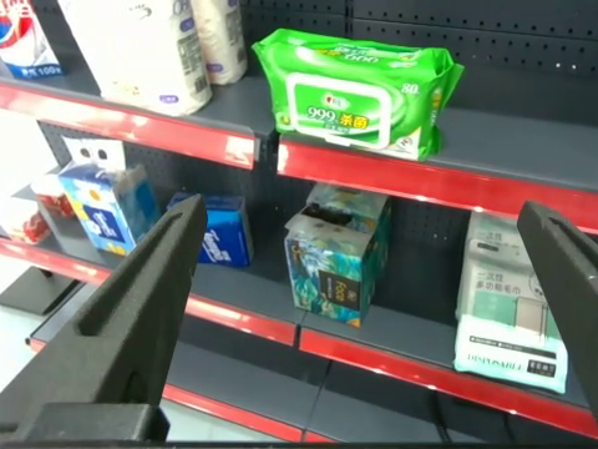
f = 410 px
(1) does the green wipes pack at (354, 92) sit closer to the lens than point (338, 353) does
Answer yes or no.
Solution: Yes
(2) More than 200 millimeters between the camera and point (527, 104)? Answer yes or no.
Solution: Yes
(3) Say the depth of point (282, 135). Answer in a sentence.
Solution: The distance from the camera to point (282, 135) is 526 millimeters.
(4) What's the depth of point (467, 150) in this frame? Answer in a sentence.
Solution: From where the picture was taken, point (467, 150) is about 457 millimeters away.
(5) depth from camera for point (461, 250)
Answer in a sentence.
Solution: Point (461, 250) lies at roughly 910 millimeters from the camera.
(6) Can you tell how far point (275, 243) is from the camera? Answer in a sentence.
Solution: Looking through the camera, point (275, 243) is about 1030 millimeters away.
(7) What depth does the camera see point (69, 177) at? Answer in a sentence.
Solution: Point (69, 177) appears at a camera distance of 884 millimeters.
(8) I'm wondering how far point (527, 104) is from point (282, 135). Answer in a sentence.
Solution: From point (282, 135) to point (527, 104) it is 337 millimeters.
